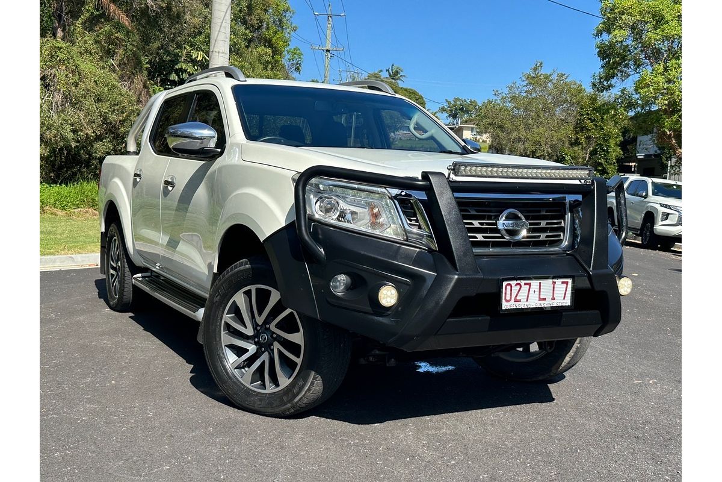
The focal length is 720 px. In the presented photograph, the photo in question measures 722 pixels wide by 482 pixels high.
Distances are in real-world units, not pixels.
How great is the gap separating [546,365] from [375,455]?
163 cm

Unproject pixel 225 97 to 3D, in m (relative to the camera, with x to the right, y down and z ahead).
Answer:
(-0.92, -0.97, 4.90)

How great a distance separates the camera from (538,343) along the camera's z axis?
4.85 m

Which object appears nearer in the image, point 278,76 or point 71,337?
point 71,337

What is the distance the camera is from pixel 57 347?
5.46m

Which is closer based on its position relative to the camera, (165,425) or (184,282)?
(165,425)

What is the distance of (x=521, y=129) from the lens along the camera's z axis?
50.8 meters

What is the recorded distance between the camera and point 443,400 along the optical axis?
4.46 m

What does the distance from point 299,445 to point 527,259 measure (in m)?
1.49

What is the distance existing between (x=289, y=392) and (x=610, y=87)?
1173 inches

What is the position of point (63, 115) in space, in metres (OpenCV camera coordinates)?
(-7.29, -3.07, 17.69)

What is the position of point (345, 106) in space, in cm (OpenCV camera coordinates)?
(-11, -96, 516)

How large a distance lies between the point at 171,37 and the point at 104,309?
865 inches

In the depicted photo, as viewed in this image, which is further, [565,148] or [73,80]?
[565,148]

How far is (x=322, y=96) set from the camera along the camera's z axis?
5.17 metres

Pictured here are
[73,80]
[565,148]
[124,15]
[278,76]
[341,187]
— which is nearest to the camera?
[341,187]

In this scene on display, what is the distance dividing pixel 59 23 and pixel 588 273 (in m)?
23.5

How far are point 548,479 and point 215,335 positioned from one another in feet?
6.48

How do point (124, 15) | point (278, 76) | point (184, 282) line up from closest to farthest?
point (184, 282) → point (124, 15) → point (278, 76)

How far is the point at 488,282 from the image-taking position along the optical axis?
3.41 m

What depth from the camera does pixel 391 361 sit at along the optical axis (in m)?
3.93

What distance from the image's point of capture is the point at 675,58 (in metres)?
27.3

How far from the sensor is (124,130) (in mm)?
19562
